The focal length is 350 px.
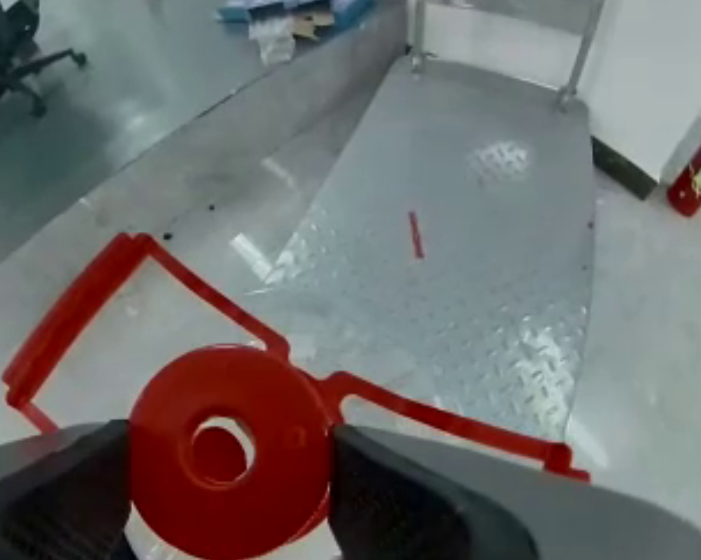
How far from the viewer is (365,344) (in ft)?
2.12

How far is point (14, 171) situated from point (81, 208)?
43.2 cm

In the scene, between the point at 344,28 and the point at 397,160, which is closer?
the point at 397,160

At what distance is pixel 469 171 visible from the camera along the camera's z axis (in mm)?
841

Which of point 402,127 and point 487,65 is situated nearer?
point 402,127

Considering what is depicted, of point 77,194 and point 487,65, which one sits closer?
point 77,194

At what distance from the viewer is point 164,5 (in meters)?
1.29

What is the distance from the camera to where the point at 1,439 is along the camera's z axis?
2.088 ft

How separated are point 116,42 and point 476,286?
5.675 ft

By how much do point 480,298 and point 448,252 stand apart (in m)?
0.11

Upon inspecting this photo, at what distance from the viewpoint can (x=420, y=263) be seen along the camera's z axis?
0.72 metres

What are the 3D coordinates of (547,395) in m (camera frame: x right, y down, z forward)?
(0.346, 0.196, 0.594)

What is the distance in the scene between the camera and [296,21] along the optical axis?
93.4 cm

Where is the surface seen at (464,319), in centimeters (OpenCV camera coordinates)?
(21.2, 7.2, 66.6)

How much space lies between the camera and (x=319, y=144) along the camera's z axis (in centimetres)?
113.5

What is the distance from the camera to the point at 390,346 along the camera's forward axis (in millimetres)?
644

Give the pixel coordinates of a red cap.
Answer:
[231,452]

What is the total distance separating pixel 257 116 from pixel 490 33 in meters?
0.83
